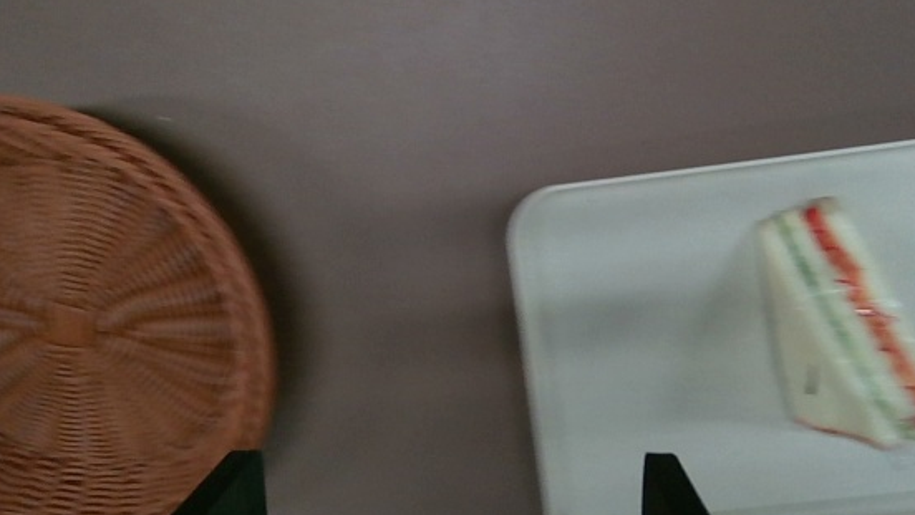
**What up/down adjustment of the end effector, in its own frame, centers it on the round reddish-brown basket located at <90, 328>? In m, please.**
Move the gripper 0.040m down.

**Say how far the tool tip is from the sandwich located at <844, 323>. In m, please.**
It's 0.276m.

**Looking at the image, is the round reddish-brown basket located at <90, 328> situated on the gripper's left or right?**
Left!

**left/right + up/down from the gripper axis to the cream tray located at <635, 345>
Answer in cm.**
Shift 9.9cm right and 5.2cm down.

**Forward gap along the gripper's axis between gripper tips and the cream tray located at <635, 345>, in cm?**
Still 25.8cm.

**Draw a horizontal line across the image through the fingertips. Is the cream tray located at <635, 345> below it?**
No.

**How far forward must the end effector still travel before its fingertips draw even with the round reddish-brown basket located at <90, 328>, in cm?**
About 25.6cm.

